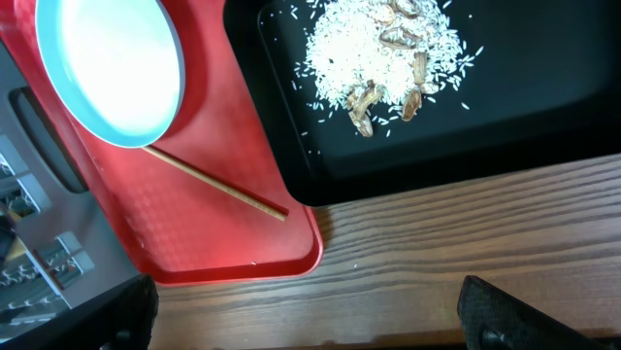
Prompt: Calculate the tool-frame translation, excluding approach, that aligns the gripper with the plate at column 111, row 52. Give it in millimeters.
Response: left by 211, up by 52

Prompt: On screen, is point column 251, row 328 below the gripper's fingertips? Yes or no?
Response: Yes

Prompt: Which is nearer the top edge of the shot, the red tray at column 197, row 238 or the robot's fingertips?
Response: The red tray at column 197, row 238

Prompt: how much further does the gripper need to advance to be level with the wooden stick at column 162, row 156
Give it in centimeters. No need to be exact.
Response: 27

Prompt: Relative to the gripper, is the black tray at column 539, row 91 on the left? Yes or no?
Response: No

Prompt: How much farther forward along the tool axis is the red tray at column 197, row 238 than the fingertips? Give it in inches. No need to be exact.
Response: 10

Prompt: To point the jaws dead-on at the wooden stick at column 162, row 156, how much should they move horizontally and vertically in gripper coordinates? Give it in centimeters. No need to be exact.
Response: left by 17, down by 6

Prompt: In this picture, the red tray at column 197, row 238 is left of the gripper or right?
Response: left

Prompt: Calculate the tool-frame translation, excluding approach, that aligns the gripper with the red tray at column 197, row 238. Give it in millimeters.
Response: left by 143, down by 171

